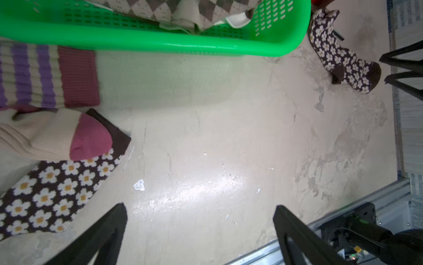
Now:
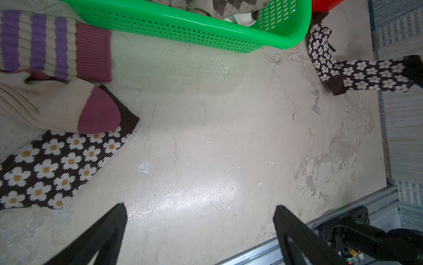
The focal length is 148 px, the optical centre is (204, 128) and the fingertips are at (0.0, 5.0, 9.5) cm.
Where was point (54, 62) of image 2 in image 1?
[40, 91]
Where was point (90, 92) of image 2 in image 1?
[78, 120]
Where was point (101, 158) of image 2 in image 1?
[96, 181]
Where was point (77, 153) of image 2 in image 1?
[73, 178]
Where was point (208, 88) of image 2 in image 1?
[201, 98]
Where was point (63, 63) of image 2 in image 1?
[49, 91]
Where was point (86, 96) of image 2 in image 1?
[74, 125]
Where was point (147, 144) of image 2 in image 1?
[141, 162]
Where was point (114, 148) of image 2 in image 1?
[108, 170]
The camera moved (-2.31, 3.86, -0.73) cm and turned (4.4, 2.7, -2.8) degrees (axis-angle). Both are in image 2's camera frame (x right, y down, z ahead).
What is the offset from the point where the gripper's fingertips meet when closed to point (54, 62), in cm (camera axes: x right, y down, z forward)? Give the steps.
In image 1: (40, 91)
Lens distortion: small
Corrected for the turn = (40, 91) rotated by (-4.4, -2.7, 2.8) degrees = (29, 93)
Parallax in y = 93 - 62 = 31 px
Pixels from centre = 93 - 128 = -35 px
Depth = (focal length * move down - pixels from centre * move ahead) / parallax = (148 * 3.86 - (-35) * (-0.73)) / 31 = (571.28 - 25.55) / 31 = 545.73 / 31 = 17.6 cm
Right of the camera ≈ -17.9 cm
Down from the camera ≈ -7.4 cm
Offset = (right, down, depth) - fingertips = (-17.9, -7.4, 17.6) - (0.0, 5.0, 9.5) = (-17.9, -12.4, 8.1) cm
If I closed now, would that point be between the fingertips? no
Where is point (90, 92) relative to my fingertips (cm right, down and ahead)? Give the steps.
In image 1: (78, 120)
Lens distortion: small
Corrected for the turn = (78, 120) rotated by (-4.4, -2.7, 2.8) degrees = (66, 125)
Parallax in y = 125 - 92 = 33 px
Pixels from centre = 125 - 128 = -3 px
Depth = (focal length * move down - pixels from centre * move ahead) / parallax = (148 * 3.86 - (-3) * (-0.73)) / 33 = (571.28 - 2.19) / 33 = 569.09 / 33 = 17.2 cm
Right of the camera ≈ -13.3 cm
Down from the camera ≈ -3.9 cm
Offset = (right, down, depth) - fingertips = (-13.3, -3.9, 17.2) - (0.0, 5.0, 9.5) = (-13.3, -8.9, 7.7) cm
If I closed now, would that point be between the fingertips? no
